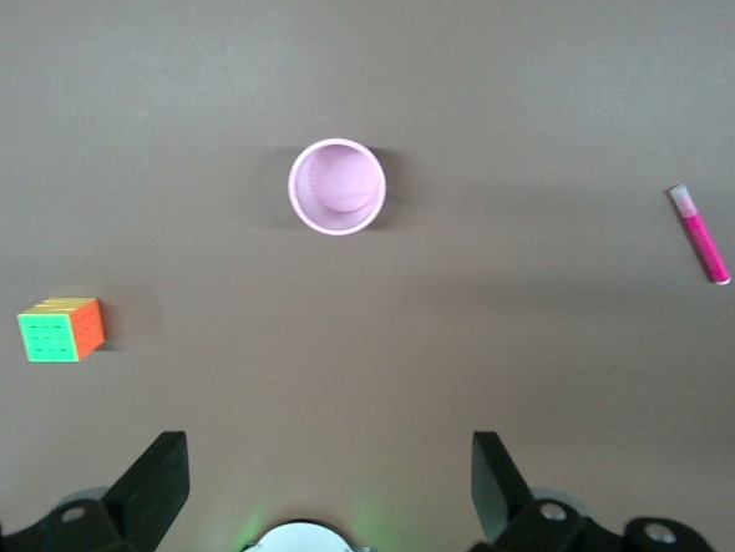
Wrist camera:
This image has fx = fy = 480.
Estimate the camera's range to the surface at [512, 538]. Tell me briefly. Answer: It's about 9.7 cm away.
From the camera, how far is the surface at [241, 293]? Tell me briefly. Answer: Around 58.7 cm.
Say the depth of the surface at [703, 199]. Tell me briefly. Answer: Depth: 54.4 cm.
What's the camera's distance to the surface at [693, 3]? Tell me briefly. Answer: Roughly 48.7 cm.
nearer the camera? the surface at [668, 454] or the surface at [542, 62]
Tell me briefly. Answer: Pretty sure it's the surface at [542, 62].
